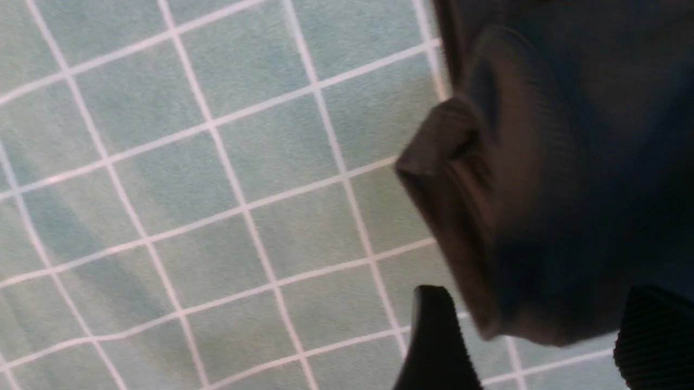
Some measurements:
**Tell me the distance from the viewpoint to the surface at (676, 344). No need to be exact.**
0.09 m

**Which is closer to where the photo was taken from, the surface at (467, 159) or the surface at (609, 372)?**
The surface at (609, 372)

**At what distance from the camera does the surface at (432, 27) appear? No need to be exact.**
0.19 m

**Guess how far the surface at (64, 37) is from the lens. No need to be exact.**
0.20 m

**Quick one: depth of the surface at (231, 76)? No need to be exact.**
0.20 m

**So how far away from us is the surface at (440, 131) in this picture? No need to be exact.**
0.19 m

